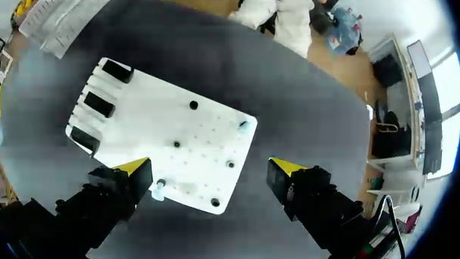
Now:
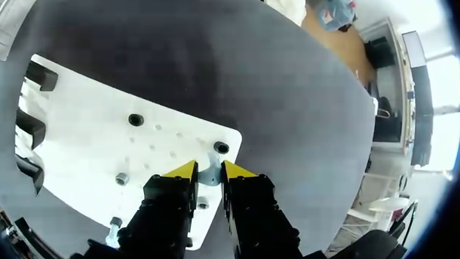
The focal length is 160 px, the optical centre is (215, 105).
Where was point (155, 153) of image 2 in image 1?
[202, 128]
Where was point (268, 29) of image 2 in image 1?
[273, 56]
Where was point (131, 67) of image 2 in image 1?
[188, 75]
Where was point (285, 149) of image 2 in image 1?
[287, 135]
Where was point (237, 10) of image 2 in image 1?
[252, 44]
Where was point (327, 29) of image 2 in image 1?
[335, 54]
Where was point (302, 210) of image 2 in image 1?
hidden
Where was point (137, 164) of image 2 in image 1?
[189, 135]
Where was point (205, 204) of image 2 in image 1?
[233, 163]
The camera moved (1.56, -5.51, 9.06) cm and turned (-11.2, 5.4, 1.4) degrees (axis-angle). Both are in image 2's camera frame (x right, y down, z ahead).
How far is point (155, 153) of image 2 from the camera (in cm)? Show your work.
Match in image 1: (202, 128)
Lens distortion: too large to triangulate
Estimated depth ≈ 13.5 cm
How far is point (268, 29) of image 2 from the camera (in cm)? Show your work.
Match in image 1: (273, 56)
Lens distortion: too large to triangulate
Estimated depth ≈ 17.9 cm
